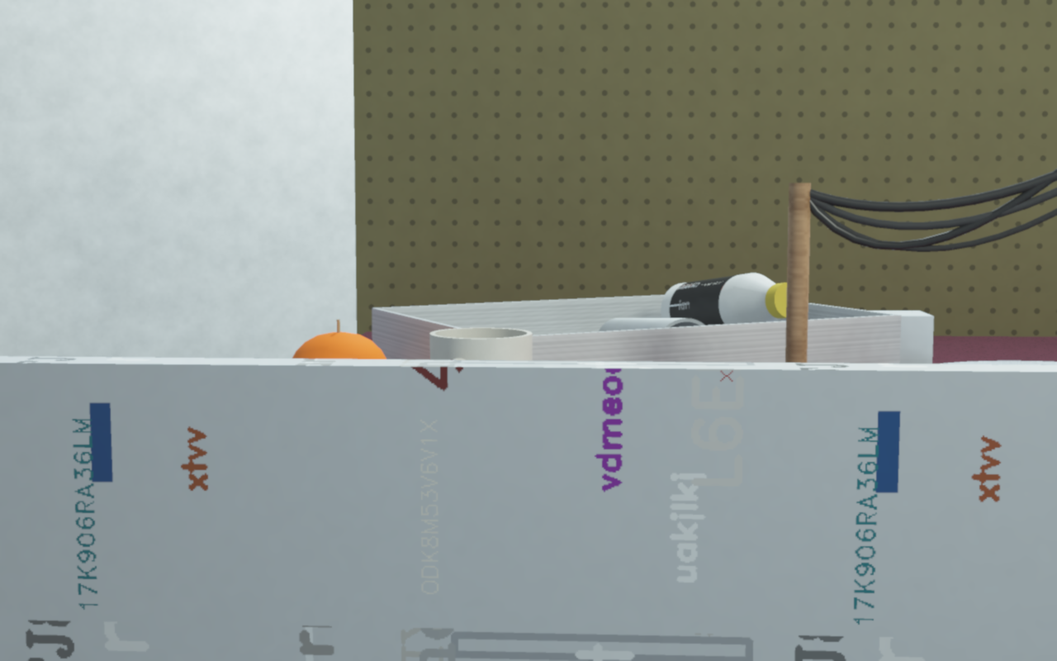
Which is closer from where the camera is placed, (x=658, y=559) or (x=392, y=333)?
(x=658, y=559)

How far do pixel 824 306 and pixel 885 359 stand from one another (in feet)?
0.341

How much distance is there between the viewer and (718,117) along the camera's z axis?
1.694 meters

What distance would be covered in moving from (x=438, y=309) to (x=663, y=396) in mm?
748

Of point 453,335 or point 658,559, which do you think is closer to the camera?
point 658,559

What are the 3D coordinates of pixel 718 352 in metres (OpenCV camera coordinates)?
(0.151, 0.017, 1.120)

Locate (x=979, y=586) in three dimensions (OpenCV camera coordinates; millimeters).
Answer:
(176, 100, 553)

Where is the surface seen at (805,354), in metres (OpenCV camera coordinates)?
(0.189, 0.017, 0.965)

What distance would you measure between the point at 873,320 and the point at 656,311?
0.262 metres

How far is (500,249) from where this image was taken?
1.727 m

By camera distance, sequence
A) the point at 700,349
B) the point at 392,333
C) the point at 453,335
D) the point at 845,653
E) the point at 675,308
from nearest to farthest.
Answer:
the point at 845,653 < the point at 453,335 < the point at 700,349 < the point at 392,333 < the point at 675,308

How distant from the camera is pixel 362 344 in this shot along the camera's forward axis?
106.7 centimetres

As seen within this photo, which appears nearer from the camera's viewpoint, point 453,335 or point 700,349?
point 453,335

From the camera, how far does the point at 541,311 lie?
1.334 m

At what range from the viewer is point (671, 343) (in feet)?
3.607

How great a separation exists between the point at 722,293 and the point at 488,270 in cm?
54.5

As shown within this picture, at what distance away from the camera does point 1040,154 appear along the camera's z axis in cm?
167.6

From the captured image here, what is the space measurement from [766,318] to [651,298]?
199 millimetres

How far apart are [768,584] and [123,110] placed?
9.603ft

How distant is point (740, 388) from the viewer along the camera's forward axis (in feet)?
1.804

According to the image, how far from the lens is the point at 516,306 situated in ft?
4.337

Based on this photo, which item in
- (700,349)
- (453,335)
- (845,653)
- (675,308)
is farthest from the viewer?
(675,308)

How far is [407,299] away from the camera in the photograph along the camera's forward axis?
68.54 inches
